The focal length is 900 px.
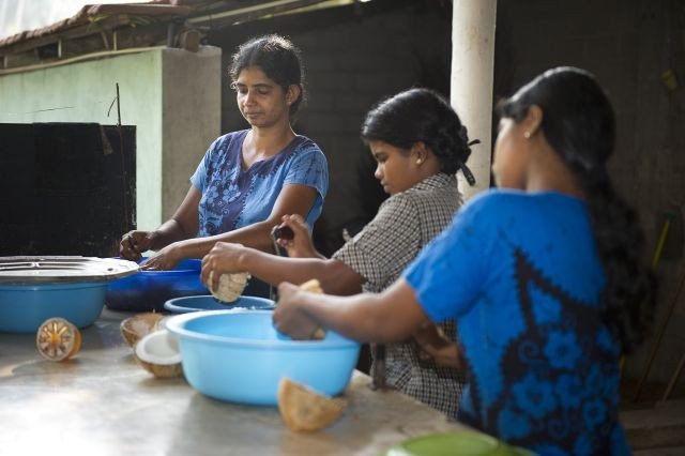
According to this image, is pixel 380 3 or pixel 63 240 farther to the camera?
pixel 380 3

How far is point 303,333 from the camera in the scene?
6.15 feet

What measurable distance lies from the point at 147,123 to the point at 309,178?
275 cm

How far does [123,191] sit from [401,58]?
4.63 m

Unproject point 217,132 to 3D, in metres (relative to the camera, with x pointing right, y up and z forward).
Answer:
(-0.80, 0.61, 5.77)

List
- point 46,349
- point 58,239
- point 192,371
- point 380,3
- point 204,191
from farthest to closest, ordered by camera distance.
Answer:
point 380,3 → point 58,239 → point 204,191 → point 46,349 → point 192,371

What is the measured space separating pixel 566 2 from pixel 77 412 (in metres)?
6.97

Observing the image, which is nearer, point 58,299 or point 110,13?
point 58,299

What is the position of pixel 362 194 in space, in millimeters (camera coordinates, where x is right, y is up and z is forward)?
(184, 313, 8367)

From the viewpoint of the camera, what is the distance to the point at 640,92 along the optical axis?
24.6ft

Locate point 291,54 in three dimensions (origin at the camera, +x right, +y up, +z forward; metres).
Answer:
(-0.19, 0.65, 3.38)

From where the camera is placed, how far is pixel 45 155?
4.47m

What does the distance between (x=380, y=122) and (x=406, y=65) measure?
21.1 ft

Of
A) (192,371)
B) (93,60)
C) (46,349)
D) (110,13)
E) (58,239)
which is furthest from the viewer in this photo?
(93,60)

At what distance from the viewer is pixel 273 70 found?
329 cm

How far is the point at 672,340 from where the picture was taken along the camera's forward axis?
7.34 metres

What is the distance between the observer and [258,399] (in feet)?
5.99

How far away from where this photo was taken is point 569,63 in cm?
783

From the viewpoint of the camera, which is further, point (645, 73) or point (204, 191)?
point (645, 73)

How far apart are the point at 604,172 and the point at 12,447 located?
1.21 metres

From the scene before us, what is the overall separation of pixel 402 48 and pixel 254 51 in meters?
5.62

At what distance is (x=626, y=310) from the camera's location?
172cm

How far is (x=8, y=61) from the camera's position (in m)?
8.15
